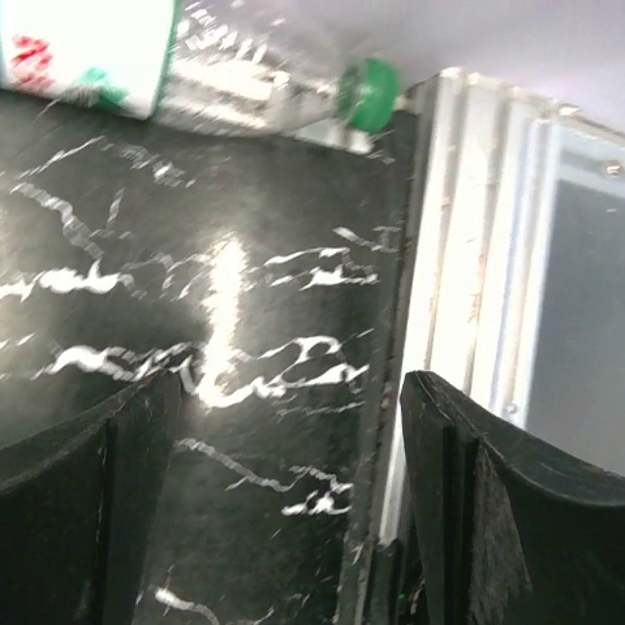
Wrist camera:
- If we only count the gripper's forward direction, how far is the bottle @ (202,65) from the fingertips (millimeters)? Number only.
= 148
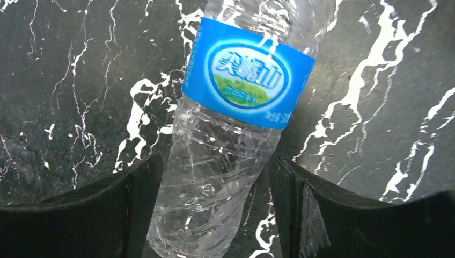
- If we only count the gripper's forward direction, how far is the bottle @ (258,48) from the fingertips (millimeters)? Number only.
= 10
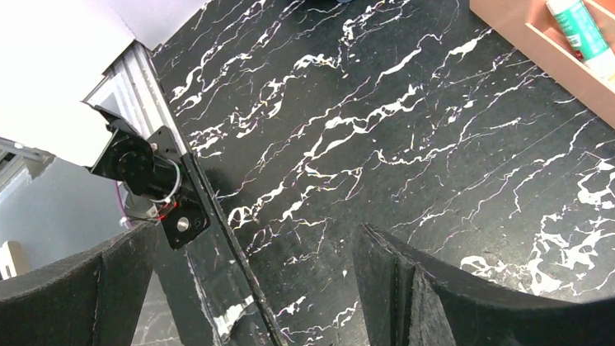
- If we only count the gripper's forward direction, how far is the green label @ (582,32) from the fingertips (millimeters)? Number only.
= 198
